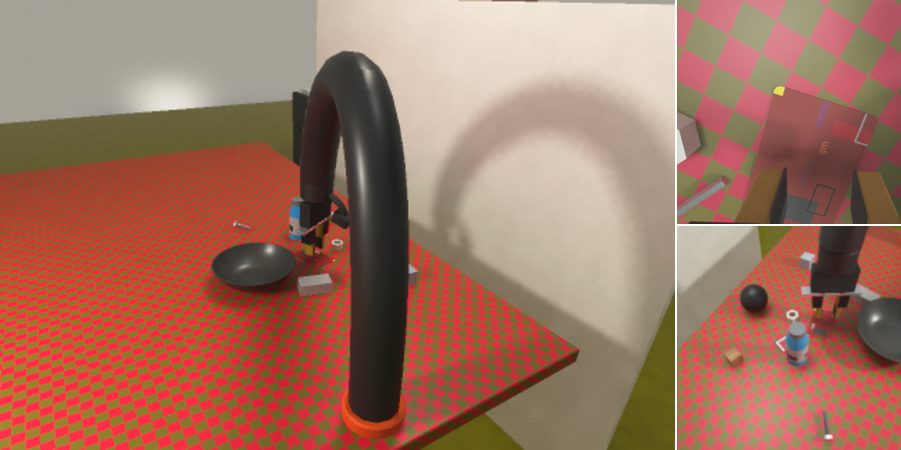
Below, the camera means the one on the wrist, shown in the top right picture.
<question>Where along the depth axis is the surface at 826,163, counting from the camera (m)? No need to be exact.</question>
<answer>0.12 m</answer>
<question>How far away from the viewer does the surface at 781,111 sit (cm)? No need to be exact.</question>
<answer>12 cm</answer>
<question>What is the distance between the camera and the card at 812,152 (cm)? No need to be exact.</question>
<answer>12 cm</answer>
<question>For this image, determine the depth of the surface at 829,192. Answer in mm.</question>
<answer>127 mm</answer>
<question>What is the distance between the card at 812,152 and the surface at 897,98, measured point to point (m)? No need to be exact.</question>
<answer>0.05 m</answer>
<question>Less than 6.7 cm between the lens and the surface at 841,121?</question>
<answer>No</answer>
